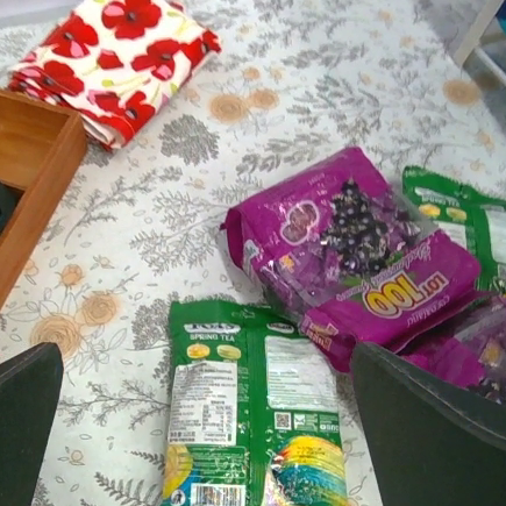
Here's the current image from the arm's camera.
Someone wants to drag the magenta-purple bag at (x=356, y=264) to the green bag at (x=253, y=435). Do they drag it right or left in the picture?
left

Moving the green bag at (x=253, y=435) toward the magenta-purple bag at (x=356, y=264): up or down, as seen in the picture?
up

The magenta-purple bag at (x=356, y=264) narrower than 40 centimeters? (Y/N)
Y

